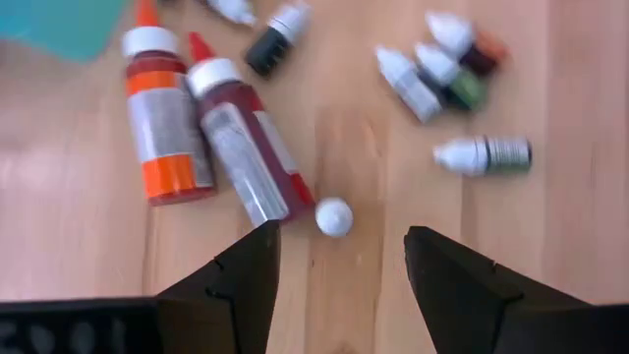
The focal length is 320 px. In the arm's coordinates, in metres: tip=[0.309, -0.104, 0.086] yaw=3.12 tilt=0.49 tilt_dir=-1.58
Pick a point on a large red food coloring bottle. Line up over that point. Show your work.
Large red food coloring bottle: pixel (237, 126)
Where the gripper would land: (339, 232)
Offset right in the image ≈ -0.051 m
Offset up in the image ≈ 0.052 m
Image right, in the arm's axes = (cos(yaw), sin(yaw)) = (cos(3.12), sin(3.12)) = (-1.000, 0.022)
Image up, in the arm's axes = (-sin(yaw), cos(yaw)) = (-0.022, -1.000)
Move = offset right · image right + offset up · image up = -0.051 · (-1.000, 0.022) + 0.052 · (-0.022, -1.000) = (0.050, -0.053) m
Goal = tip + move = (0.309, -0.104) + (0.050, -0.053) = (0.359, -0.157) m
Length of the move = √(0.050² + (-0.053)²) = 0.073 m
Lined up already (within 0.02 m)? 0.073 ≥ 0.02, so no
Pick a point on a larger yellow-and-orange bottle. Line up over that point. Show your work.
Larger yellow-and-orange bottle: pixel (171, 147)
Where the gripper would land: (339, 232)
Offset right in the image ≈ -0.085 m
Offset up in the image ≈ 0.042 m
Image right, in the arm's axes = (cos(yaw), sin(yaw)) = (cos(3.12), sin(3.12)) = (-1.000, 0.022)
Image up, in the arm's axes = (-sin(yaw), cos(yaw)) = (-0.022, -1.000)
Move = offset right · image right + offset up · image up = -0.085 · (-1.000, 0.022) + 0.042 · (-0.022, -1.000) = (0.084, -0.044) m
Goal = tip + move = (0.309, -0.104) + (0.084, -0.044) = (0.393, -0.148) m
Length of the move = √(0.084² + (-0.044)²) = 0.095 m
Lined up already (within 0.02 m)? 0.095 ≥ 0.02, so no
